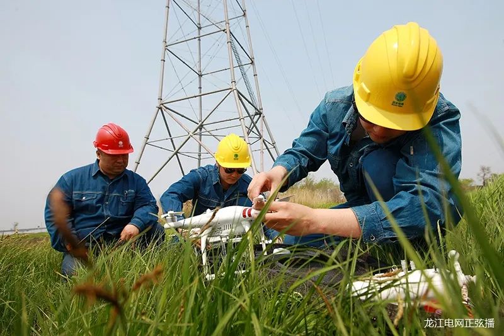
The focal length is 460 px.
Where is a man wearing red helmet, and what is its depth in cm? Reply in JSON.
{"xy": [104, 200], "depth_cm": 248.2}
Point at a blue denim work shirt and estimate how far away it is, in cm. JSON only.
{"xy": [408, 168], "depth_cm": 135.8}
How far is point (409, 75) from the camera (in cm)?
127.0
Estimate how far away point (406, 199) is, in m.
1.273
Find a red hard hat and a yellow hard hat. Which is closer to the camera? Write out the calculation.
Red hard hat: at (113, 140), depth: about 248.0 cm
Yellow hard hat: at (399, 79), depth: about 129.6 cm
Depths: 129.6 < 248.0
Closer: yellow hard hat
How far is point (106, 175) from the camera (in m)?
2.535
